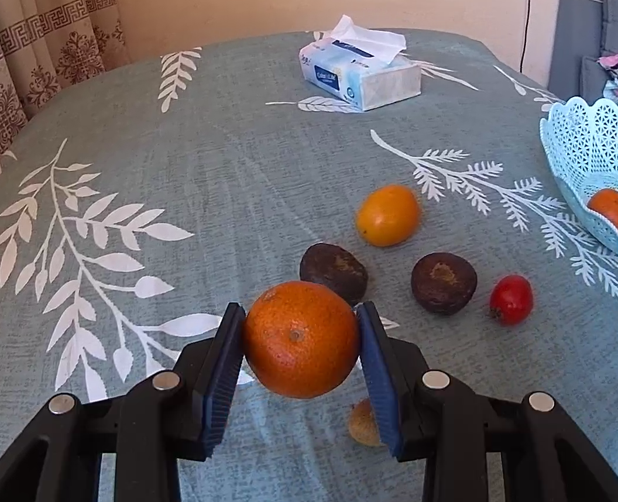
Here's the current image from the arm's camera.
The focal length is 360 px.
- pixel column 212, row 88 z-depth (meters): 0.418
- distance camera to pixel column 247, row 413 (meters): 0.169
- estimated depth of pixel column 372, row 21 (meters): 1.016
